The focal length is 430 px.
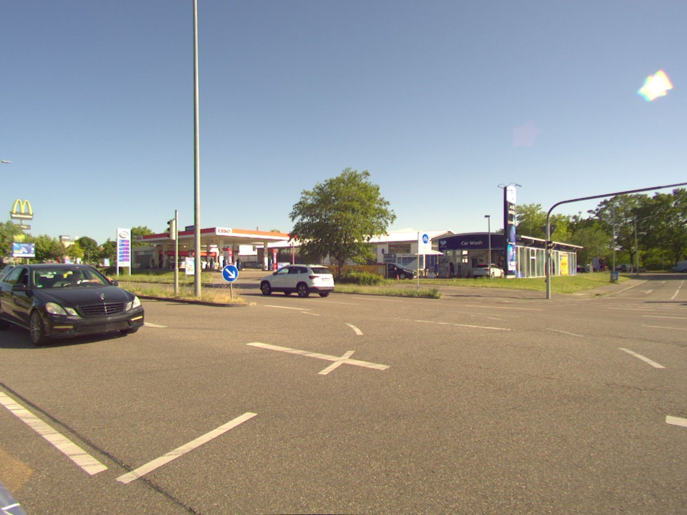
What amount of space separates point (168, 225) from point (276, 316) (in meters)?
8.11

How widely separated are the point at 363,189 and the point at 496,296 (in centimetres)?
1249

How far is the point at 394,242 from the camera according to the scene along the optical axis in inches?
2618

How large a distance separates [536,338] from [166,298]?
43.7 ft

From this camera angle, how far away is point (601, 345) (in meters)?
7.82

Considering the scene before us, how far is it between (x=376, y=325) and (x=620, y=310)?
12.6 m

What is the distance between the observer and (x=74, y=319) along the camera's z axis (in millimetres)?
8235

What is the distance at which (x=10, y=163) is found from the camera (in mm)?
35807

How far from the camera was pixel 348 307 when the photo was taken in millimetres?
15873

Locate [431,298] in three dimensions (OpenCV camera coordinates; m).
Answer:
(4.76, 2.15, 23.69)

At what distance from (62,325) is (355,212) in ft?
83.7

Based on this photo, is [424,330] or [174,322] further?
[174,322]

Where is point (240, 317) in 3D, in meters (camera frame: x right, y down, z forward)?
(-2.83, 1.60, 11.61)

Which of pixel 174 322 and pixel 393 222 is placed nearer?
pixel 174 322

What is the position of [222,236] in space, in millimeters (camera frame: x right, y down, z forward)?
(-16528, -2791, 57310)

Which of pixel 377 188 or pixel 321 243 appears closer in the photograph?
pixel 321 243

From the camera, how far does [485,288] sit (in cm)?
3044

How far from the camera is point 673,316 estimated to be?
1485cm

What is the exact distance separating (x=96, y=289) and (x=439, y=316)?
919cm

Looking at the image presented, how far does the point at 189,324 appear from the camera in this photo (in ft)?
33.2

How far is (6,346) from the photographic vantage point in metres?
7.35

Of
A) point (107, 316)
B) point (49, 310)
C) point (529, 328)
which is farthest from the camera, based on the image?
point (529, 328)

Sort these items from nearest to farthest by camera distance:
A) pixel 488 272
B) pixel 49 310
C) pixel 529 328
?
pixel 49 310 < pixel 529 328 < pixel 488 272
